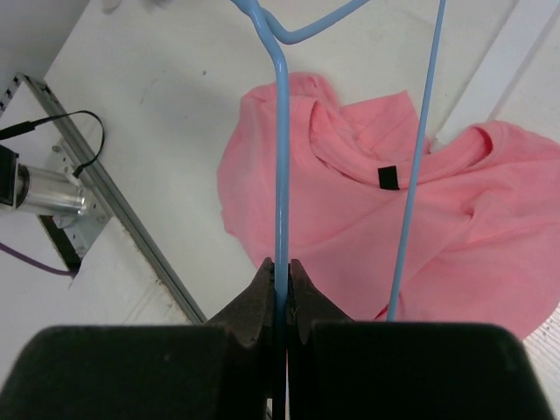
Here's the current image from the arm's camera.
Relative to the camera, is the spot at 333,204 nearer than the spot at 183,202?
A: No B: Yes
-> B: Yes
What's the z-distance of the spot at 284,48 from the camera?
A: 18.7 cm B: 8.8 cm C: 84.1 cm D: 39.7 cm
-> D: 39.7 cm
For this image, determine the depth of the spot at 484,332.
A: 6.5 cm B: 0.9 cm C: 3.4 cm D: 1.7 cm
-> C: 3.4 cm
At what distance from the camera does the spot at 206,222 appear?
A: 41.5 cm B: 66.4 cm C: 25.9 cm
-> A: 41.5 cm
